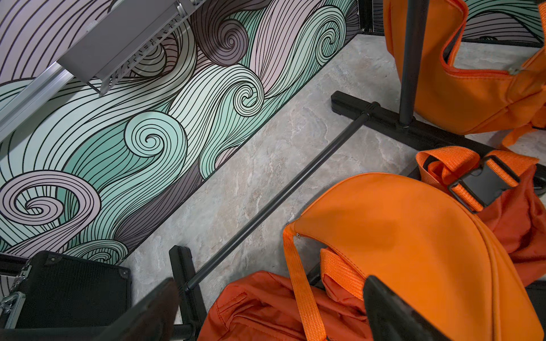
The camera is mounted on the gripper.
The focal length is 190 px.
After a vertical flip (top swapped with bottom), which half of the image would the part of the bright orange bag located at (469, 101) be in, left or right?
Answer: Right.
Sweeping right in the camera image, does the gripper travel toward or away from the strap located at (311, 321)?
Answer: Toward.
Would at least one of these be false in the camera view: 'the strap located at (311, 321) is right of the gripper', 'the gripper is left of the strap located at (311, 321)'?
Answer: No.
